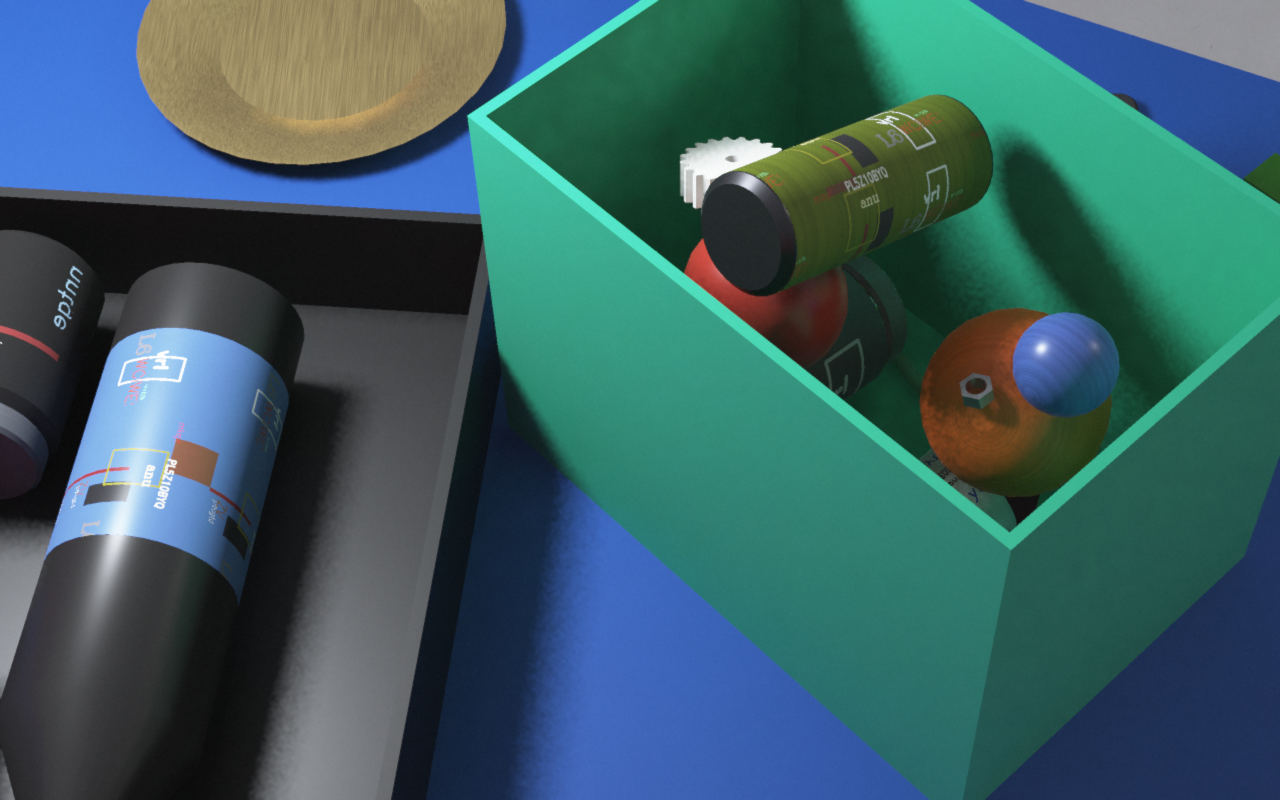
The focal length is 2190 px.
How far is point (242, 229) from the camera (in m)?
1.096
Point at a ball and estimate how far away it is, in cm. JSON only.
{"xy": [1065, 365], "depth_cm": 87.5}
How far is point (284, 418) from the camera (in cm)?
105.3
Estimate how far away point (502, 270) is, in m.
0.985
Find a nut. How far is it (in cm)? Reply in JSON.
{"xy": [975, 384], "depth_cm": 92.0}
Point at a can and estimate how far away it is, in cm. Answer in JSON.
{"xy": [845, 194], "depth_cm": 89.0}
